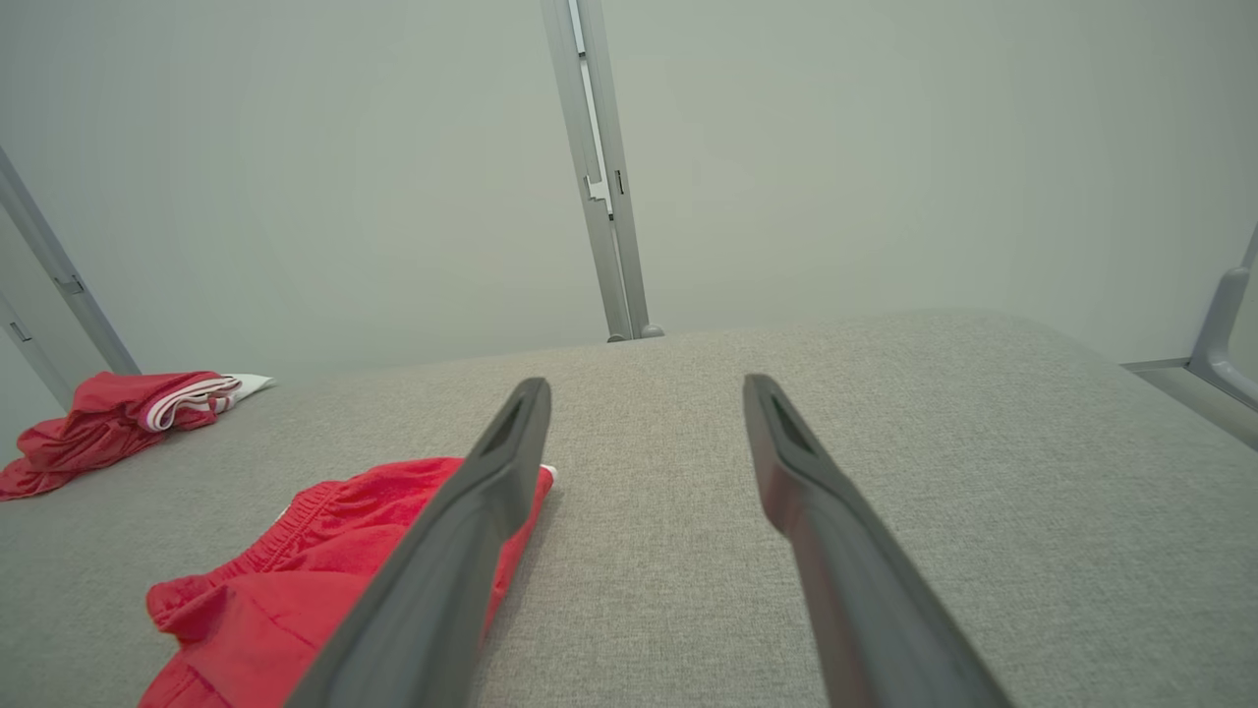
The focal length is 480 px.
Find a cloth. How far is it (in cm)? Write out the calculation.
Location: (129, 406)
Edges: (108, 373), (140, 449)
Apparent size = √((140 - 108)² + (449 - 373)²) = 82 px
Real size ≈ 8.1 cm
Depth = focal length · real size / apparent size = 480 · 8.1 / 82 = 47.4 cm
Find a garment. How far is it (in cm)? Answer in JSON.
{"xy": [251, 616], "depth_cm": 19.8}
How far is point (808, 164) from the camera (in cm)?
71.9
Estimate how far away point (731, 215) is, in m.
0.762
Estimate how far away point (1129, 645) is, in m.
0.184
